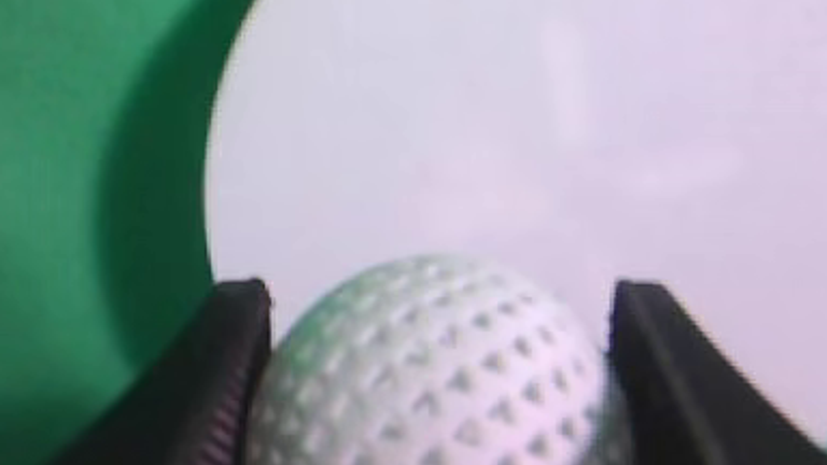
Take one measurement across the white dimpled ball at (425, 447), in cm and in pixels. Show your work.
Real size ≈ 3.6 cm
Edges: (248, 447), (629, 447)
Size in pixels = 629 − 248 = 381 px
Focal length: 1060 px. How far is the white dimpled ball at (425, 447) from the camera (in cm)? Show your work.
Distance from the camera = focal length × real size / size in pixels = 1060 × 3.6 / 381 = 10.0 cm
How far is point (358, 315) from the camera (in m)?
0.101
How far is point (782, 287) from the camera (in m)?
0.174
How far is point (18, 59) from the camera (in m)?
0.183
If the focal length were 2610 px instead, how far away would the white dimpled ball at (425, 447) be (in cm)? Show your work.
Distance from the camera = focal length × real size / size in pixels = 2610 × 3.6 / 381 = 24.7 cm
